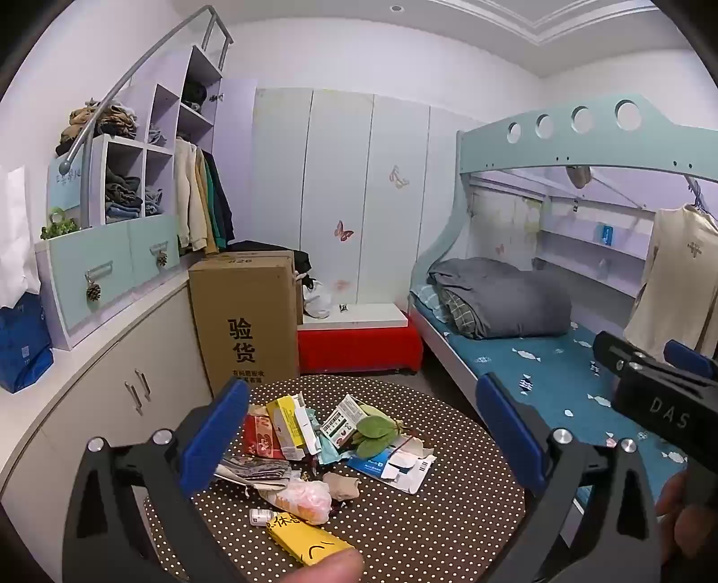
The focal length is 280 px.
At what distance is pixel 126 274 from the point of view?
2.247 ft

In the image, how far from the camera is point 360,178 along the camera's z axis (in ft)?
5.455

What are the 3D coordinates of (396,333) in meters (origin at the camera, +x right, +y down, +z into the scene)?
(0.211, 0.205, 1.652)

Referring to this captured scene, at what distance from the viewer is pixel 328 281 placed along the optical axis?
185.5 centimetres

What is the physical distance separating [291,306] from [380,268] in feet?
2.869

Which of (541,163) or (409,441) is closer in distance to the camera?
(409,441)

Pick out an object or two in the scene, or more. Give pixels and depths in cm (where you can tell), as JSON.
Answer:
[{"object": "yellow carton", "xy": [287, 422], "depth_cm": 34.7}, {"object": "round table", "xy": [448, 515], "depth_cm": 28.0}, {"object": "tall cardboard box", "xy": [244, 318], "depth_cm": 110.0}, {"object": "white barcode box", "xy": [343, 417], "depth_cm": 39.1}, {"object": "pink plastic bag", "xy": [303, 498], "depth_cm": 25.4}, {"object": "yellow box", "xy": [310, 542]}]

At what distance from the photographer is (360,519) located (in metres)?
0.281

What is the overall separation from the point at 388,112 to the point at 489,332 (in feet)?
4.981

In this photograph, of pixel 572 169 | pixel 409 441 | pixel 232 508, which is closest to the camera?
pixel 232 508

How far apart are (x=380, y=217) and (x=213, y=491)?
5.671 ft

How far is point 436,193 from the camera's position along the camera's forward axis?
1.761 metres

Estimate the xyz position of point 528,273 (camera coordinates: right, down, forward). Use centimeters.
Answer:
(112.2, -17.1, 159.7)

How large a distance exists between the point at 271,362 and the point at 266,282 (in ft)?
1.268

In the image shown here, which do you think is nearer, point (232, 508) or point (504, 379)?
point (232, 508)

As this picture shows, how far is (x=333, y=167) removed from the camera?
1611 millimetres

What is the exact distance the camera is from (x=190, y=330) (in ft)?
3.436

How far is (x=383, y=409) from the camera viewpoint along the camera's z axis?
50.5 cm
